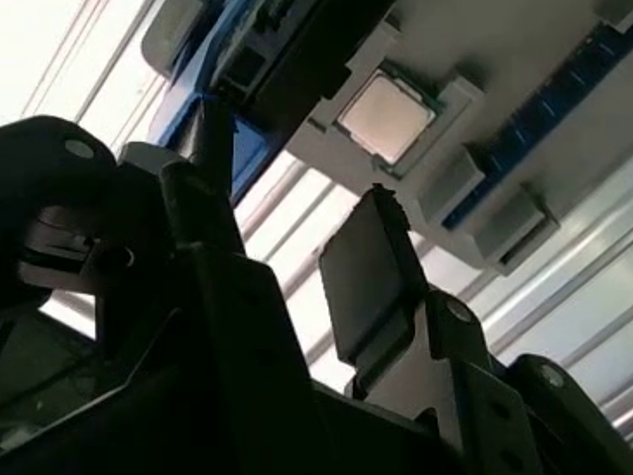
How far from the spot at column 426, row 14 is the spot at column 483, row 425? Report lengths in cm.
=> 23.2 cm.
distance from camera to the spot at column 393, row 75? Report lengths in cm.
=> 30.1 cm.
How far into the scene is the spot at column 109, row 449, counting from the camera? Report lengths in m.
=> 0.068 m.
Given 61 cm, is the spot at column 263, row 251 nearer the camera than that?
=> Yep.
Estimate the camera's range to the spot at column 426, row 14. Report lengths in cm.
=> 29.0 cm.
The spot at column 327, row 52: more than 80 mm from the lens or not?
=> Yep.
